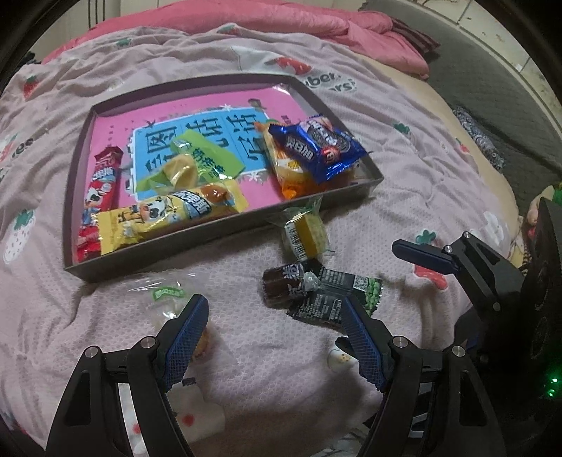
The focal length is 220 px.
Is it the brown candy @ <283, 285> or the pink strawberry-print blanket @ <422, 169> that's closer to the camera?
The brown candy, I think.

distance camera the yellow cake packet @ <306, 234>
In centimeters, please.
Somewhere near 16.1 cm.

What is the depth value of the shallow grey tray @ <225, 230> (centimeters)?
Its depth is about 15.8 cm.

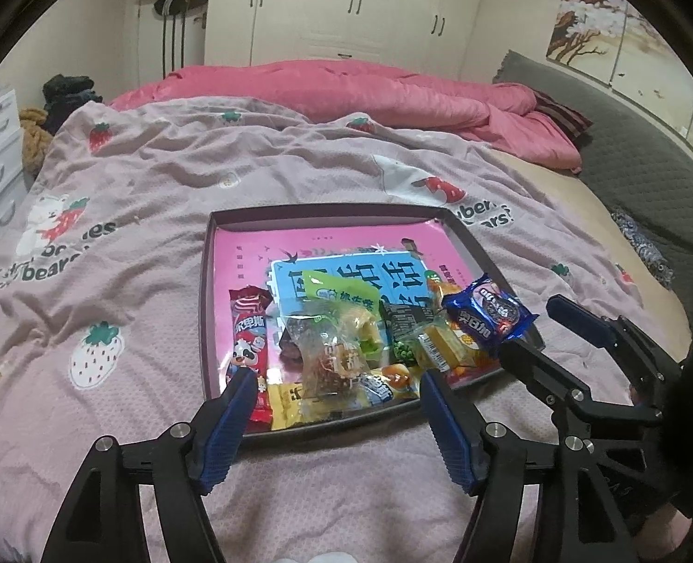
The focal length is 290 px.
Is it the pink picture book @ <254, 254> or the shallow dark-rimmed tray @ <206, 304> that's closer to the camera?
The shallow dark-rimmed tray, I think.

distance camera the point at <316, 472>
In centimeters, please.
Somewhere near 15.8 cm.

What is the depth value of the point at <234, 128> (centimeters)?
Its depth is about 42.9 cm.

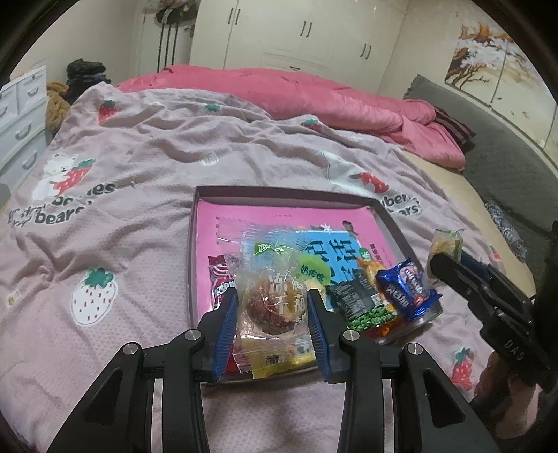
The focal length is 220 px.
Is it the red packet @ <218, 284> or the pink quilt @ <314, 101> that's closer to the camera?
The red packet, I think.

distance camera the shallow tray @ <279, 191>
In centimeters, please.
Somewhere near 30.1 cm.

What is the depth value of the green pea packet @ <362, 308> (centimeters)?
Its depth is about 19.4 cm.

